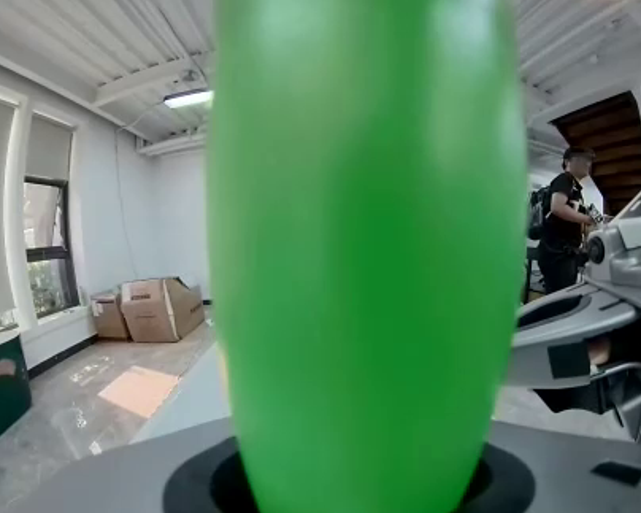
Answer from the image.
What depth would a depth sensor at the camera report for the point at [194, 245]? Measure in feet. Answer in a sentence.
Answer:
Seen from the camera, the point at [194, 245] lies at a depth of 11.7 ft.
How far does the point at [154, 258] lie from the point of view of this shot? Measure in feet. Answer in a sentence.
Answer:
From the viewpoint of this photo, the point at [154, 258] is 11.1 ft away.
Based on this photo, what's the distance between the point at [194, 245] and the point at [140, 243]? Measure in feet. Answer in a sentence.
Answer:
The distance of the point at [194, 245] from the point at [140, 243] is about 2.6 ft.
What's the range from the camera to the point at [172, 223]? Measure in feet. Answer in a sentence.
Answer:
The point at [172, 223] has a depth from the camera of 11.6 ft.
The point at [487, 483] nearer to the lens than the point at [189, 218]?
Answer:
yep
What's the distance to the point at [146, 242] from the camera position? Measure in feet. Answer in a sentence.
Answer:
Along the camera's viewing axis, the point at [146, 242] is 10.6 ft out.
